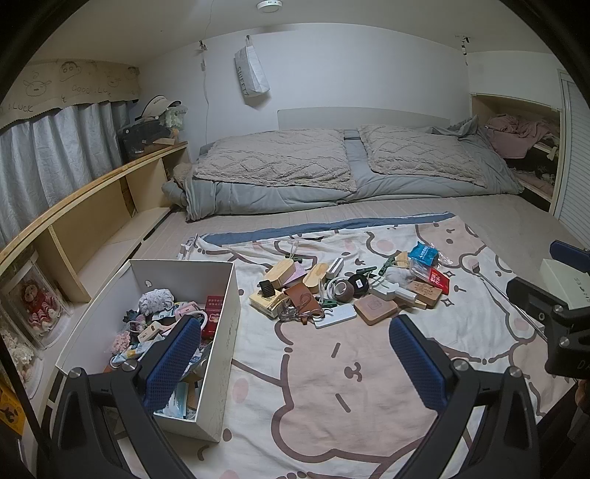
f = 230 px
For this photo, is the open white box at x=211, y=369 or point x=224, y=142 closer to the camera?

the open white box at x=211, y=369

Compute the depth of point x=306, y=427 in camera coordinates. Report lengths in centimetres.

24.3cm

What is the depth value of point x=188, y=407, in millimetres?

250mm

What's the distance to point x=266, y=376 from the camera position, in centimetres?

32.7cm

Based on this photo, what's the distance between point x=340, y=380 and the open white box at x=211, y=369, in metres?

0.196m

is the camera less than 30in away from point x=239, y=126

nope

